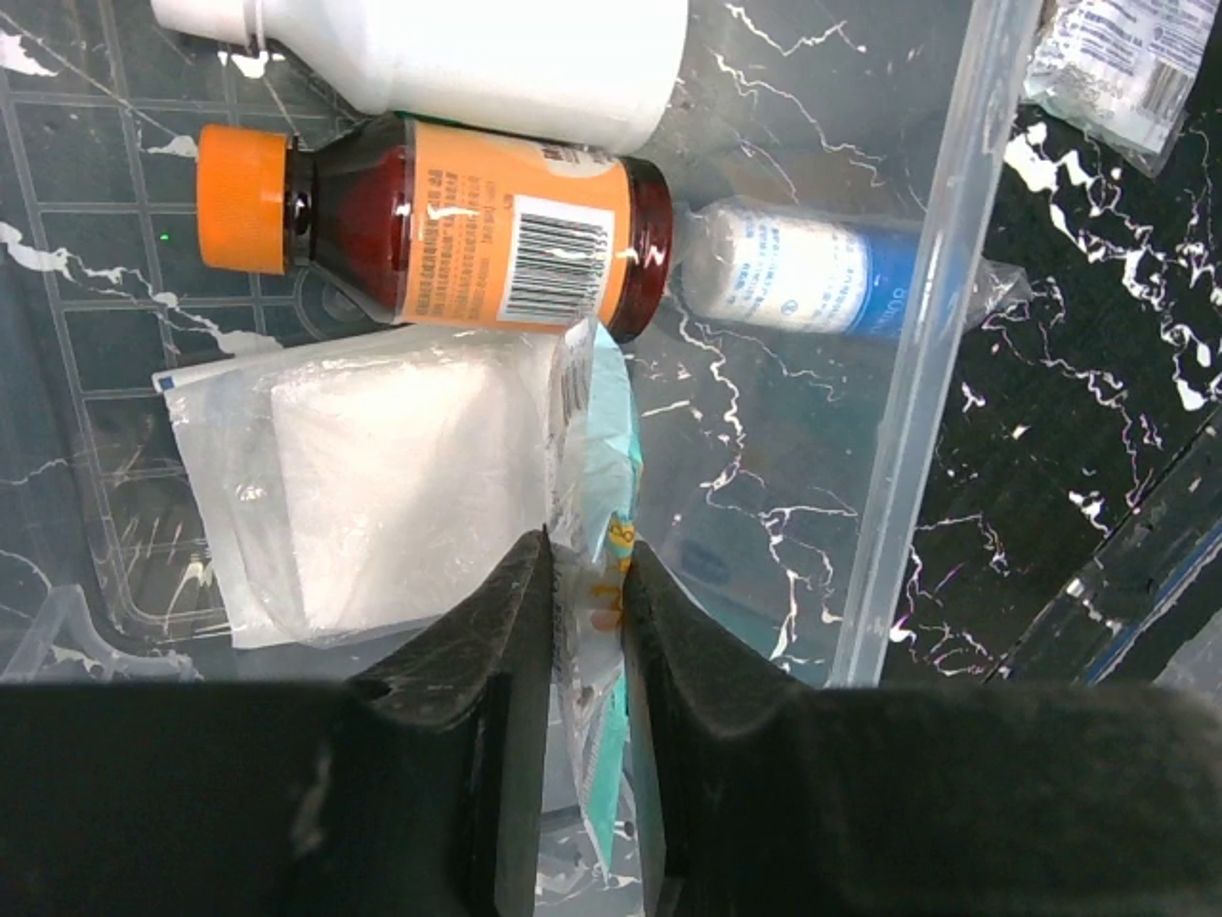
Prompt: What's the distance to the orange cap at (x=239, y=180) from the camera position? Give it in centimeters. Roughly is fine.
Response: 14 cm.

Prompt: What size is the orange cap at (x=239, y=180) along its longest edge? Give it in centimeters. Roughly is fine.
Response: 3 cm.

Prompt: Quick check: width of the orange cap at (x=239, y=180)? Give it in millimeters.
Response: 16 mm.

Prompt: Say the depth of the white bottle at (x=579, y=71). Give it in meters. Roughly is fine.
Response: 0.15 m.

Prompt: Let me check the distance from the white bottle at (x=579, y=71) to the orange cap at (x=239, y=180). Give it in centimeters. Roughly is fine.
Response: 7 cm.

